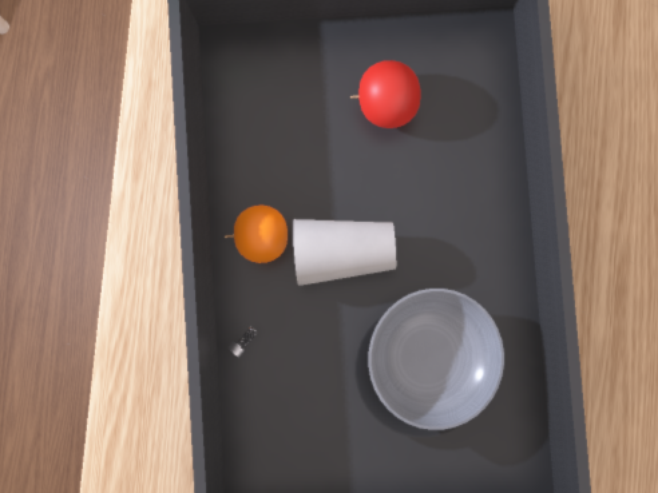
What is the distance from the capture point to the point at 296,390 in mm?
968

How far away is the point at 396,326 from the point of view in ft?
3.08

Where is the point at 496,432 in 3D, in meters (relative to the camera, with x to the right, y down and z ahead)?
(0.193, 0.214, 0.957)

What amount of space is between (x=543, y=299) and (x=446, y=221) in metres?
0.14

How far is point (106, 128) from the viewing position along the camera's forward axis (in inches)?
68.23

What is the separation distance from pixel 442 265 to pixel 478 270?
0.140 ft

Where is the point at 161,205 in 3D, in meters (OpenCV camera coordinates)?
(-0.197, -0.048, 0.996)

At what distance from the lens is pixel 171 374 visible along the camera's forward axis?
977 mm

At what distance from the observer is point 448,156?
98.9cm

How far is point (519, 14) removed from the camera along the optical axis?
0.97 meters

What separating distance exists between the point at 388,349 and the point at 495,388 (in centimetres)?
12.5

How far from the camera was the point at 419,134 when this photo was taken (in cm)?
99.2

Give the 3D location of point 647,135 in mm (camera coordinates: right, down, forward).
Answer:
(379, -132, 987)

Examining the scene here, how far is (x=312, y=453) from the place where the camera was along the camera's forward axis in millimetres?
961

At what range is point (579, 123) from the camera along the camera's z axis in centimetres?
99.1
